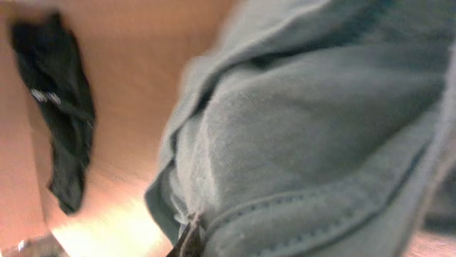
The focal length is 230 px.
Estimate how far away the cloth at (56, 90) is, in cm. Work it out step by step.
True size ≈ 38.6 cm
Endpoints: (39, 24), (83, 191)
Apparent size = √((83 − 39)² + (191 − 24)²) = 173 px
Depth = focal length × true size ÷ apparent size = 230 × 38.6 ÷ 173 = 51.3 cm
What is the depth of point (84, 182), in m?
0.558
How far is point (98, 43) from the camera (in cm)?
42.3
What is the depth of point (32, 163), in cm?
81.3
